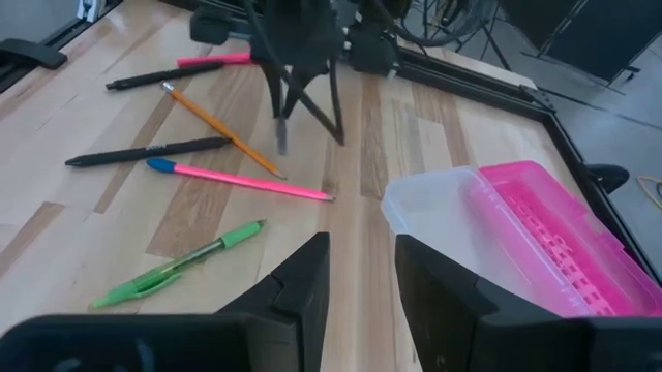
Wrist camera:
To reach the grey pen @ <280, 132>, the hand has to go left.
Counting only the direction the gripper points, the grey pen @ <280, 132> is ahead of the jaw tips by 11.7 in.
